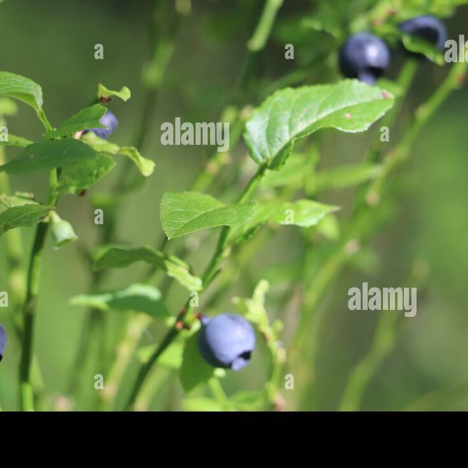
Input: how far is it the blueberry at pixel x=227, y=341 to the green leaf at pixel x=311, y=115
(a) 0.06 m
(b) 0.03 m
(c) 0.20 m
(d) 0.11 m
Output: b
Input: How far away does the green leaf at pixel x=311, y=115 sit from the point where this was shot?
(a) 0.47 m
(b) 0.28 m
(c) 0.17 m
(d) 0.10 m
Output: c
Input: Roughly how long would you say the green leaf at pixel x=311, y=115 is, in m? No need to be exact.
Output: 0.02 m
